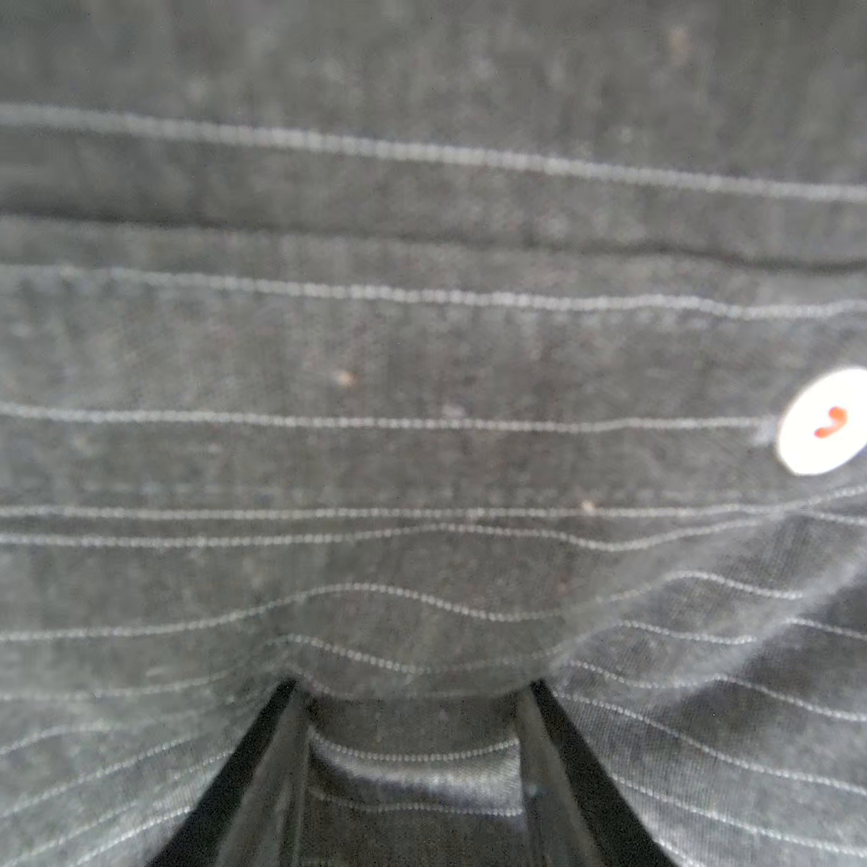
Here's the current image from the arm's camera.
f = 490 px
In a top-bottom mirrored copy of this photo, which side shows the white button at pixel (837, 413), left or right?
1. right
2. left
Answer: 1
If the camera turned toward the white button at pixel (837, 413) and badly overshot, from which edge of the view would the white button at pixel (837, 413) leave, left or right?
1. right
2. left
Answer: 2
